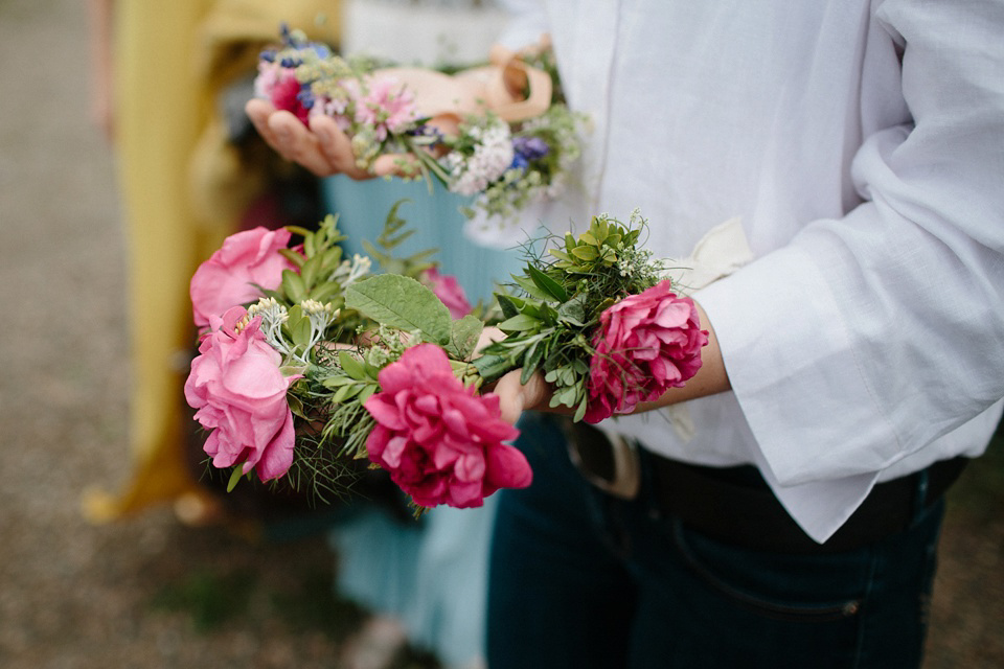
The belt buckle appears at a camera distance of 28.6 in.
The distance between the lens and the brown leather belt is 27.2 in.
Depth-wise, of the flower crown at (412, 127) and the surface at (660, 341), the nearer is the surface at (660, 341).
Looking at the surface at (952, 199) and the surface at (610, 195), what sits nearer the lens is the surface at (952, 199).
